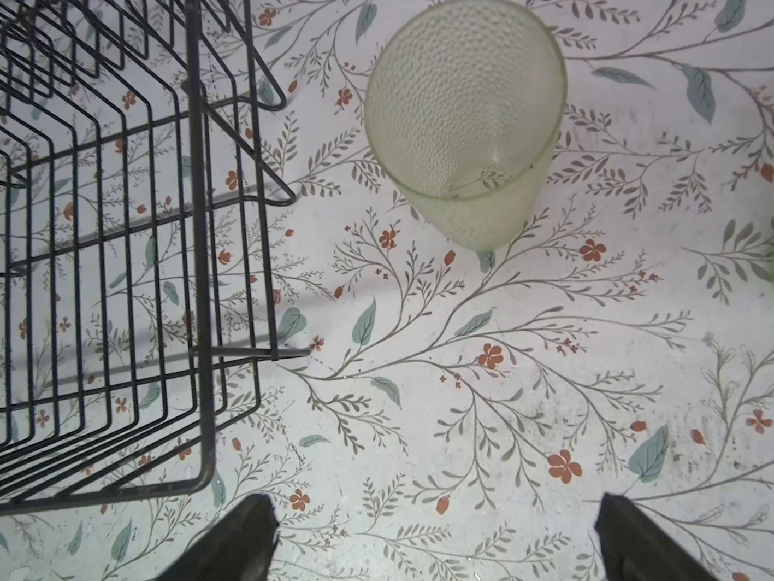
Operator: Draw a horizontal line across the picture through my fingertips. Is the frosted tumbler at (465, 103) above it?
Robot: Yes.
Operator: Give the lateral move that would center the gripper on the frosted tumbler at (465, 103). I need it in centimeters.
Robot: 1.7 cm right.
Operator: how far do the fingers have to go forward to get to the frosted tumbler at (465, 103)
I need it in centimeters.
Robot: 16.0 cm.
